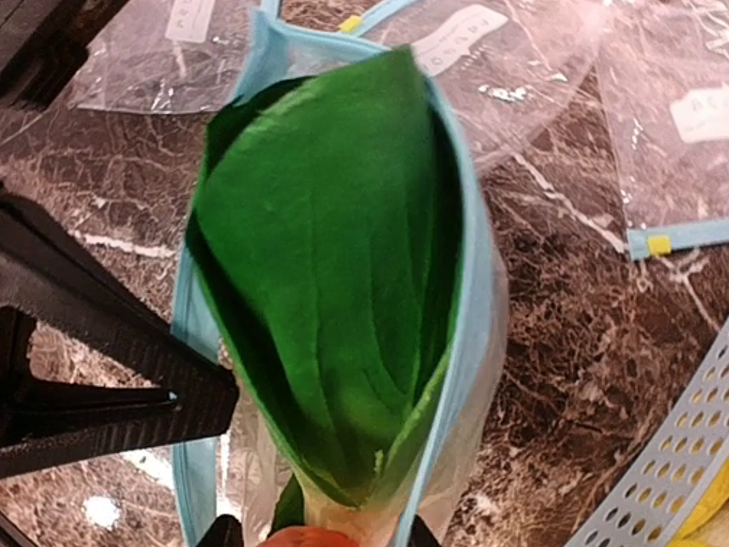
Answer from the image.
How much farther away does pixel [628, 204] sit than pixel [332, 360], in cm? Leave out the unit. 16.7
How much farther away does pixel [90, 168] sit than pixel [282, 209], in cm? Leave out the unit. 20.2
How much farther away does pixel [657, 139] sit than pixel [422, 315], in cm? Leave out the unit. 17.4
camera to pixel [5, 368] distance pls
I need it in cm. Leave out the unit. 9.3
